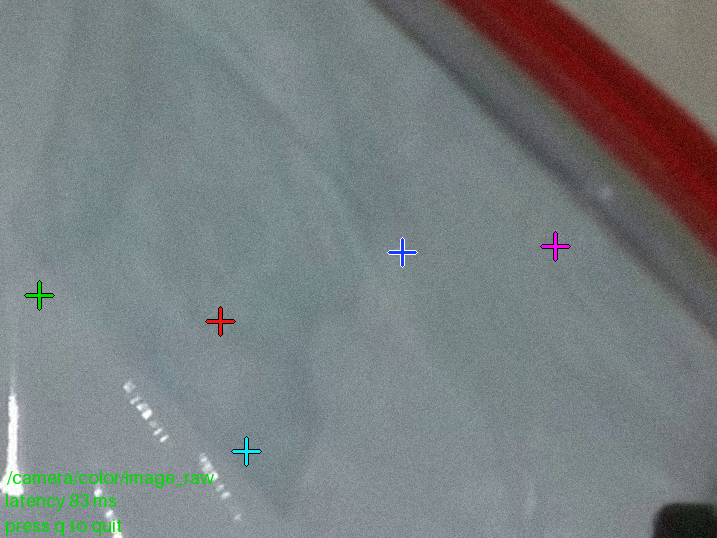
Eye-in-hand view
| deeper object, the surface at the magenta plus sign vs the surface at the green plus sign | The surface at the green plus sign |
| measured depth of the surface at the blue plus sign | 242 mm |
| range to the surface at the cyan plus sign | 248 mm |
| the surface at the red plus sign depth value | 256 mm |
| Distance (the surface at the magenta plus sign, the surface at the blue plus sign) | 49 mm |
